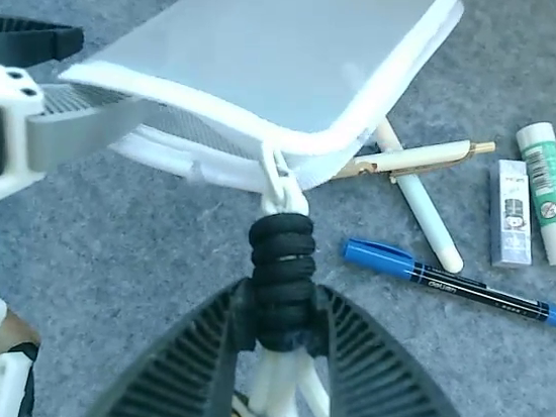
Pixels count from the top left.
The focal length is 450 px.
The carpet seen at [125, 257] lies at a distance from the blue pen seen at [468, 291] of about 19.3 cm.
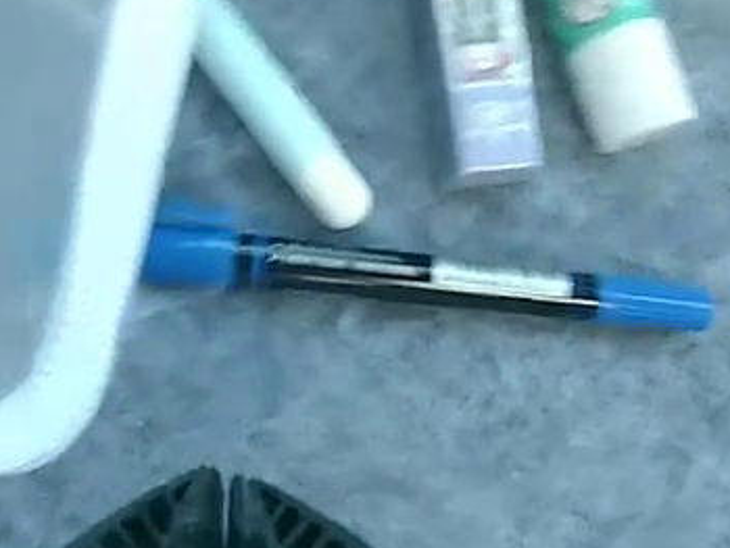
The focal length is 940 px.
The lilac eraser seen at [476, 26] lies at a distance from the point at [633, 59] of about 3.1 cm.
